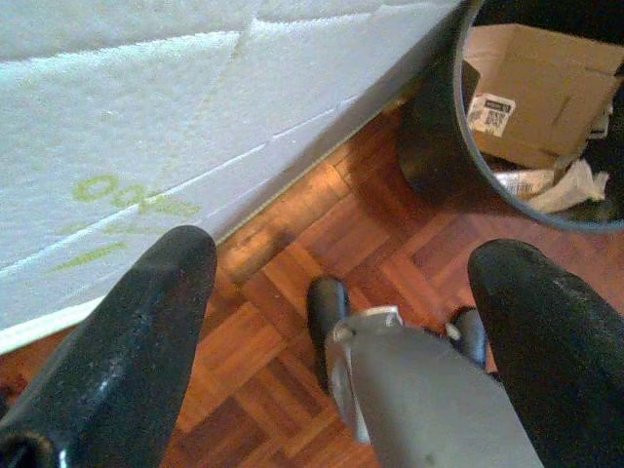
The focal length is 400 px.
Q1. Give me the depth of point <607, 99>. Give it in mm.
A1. 453 millimeters

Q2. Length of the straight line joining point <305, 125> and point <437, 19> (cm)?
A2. 15.1 centimeters

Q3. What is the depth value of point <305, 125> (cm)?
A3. 31.4 centimeters

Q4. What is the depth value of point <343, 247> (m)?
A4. 0.656 meters

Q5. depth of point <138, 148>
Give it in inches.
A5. 5.8 inches

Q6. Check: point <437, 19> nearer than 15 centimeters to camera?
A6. nope

